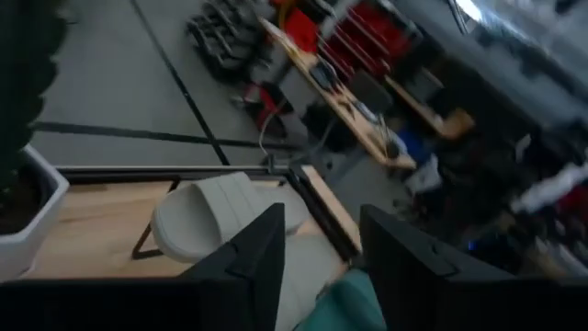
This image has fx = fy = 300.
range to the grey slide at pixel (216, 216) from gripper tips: 25.7 centimeters
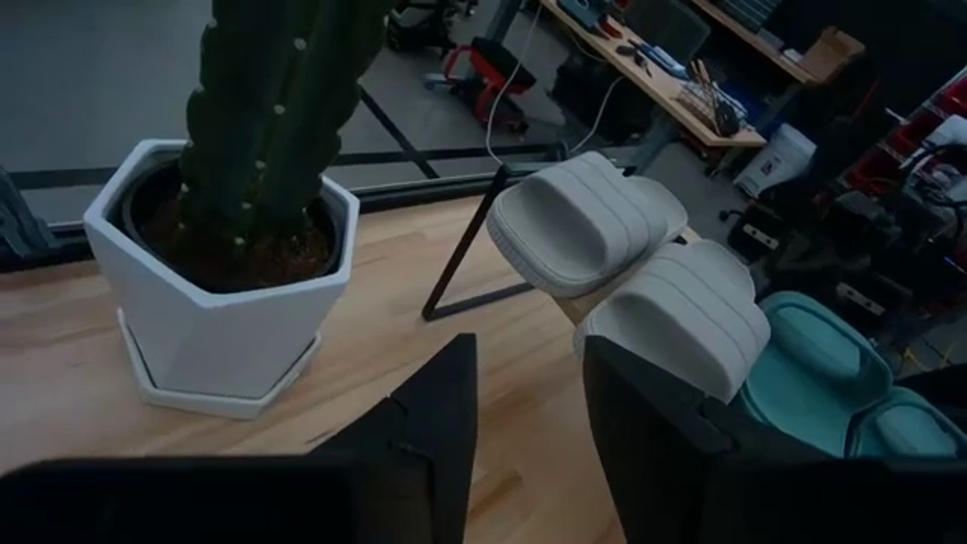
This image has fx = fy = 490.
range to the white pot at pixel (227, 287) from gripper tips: 22.5 centimeters
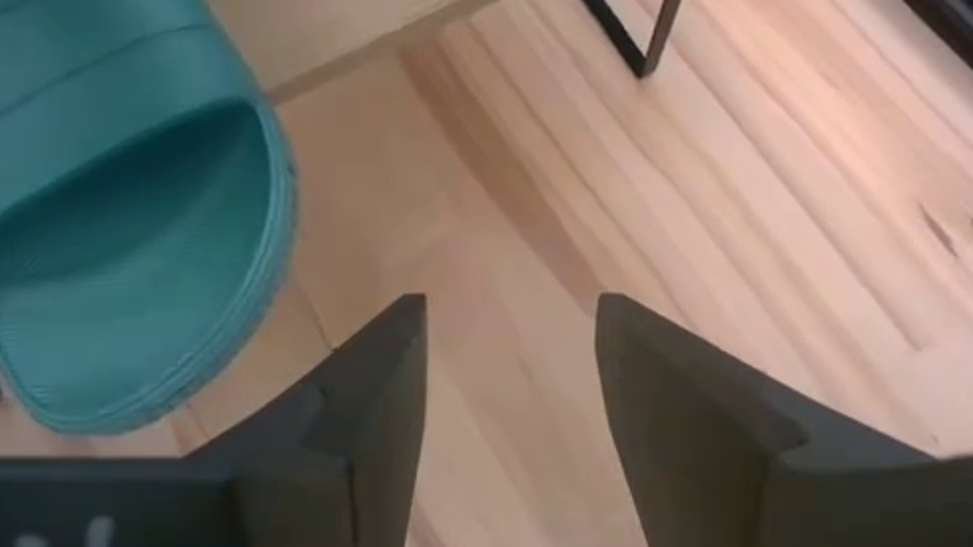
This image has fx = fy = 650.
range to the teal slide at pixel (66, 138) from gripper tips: 13.0 centimeters
